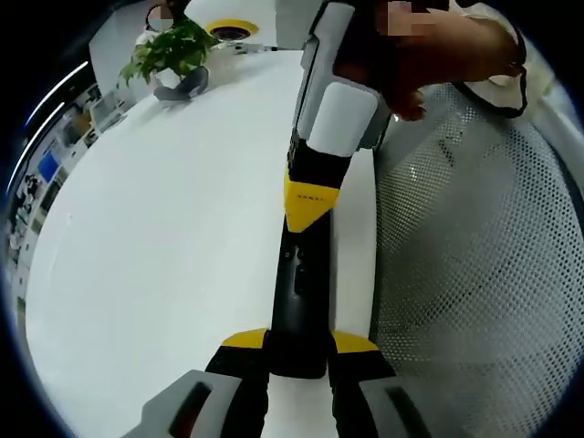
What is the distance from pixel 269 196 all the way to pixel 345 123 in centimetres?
13.2

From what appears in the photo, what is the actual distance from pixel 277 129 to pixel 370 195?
0.17 m

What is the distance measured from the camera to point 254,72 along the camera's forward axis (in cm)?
46.2

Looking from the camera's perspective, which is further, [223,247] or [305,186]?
[223,247]

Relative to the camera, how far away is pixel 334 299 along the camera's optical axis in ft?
0.44

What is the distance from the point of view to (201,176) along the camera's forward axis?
0.666 feet

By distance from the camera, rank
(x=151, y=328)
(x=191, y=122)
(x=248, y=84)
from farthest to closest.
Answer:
1. (x=248, y=84)
2. (x=191, y=122)
3. (x=151, y=328)

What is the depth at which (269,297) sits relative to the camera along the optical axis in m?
0.14

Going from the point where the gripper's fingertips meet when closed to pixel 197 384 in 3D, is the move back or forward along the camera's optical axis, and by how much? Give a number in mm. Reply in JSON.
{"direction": "back", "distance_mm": 77}

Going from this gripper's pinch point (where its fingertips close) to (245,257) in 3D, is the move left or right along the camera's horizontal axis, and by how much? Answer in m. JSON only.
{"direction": "left", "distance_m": 0.043}

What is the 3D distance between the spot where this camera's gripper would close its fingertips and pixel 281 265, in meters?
0.03

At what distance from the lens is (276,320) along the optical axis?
0.365 ft

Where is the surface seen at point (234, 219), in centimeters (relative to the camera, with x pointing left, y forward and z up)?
(6.3, 17.2, 1.3)

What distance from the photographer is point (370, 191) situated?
182 mm

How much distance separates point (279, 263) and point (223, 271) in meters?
0.06

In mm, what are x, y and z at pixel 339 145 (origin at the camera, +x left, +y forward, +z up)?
(-15, 70, 35)

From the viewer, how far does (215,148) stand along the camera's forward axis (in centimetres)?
23.0

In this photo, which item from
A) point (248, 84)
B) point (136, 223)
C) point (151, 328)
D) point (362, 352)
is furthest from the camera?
point (248, 84)

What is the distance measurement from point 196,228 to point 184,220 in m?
0.02

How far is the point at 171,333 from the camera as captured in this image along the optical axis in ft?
0.39

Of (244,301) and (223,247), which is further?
(223,247)

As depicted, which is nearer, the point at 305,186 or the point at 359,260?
the point at 305,186

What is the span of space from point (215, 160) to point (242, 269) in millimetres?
153

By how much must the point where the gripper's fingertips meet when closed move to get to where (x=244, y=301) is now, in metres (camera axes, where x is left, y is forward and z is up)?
(0.041, 0.011, -0.001)

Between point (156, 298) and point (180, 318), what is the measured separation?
34 mm

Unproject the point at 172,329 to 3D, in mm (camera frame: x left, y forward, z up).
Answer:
(109, 120, -81)

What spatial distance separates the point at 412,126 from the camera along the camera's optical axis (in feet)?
0.57
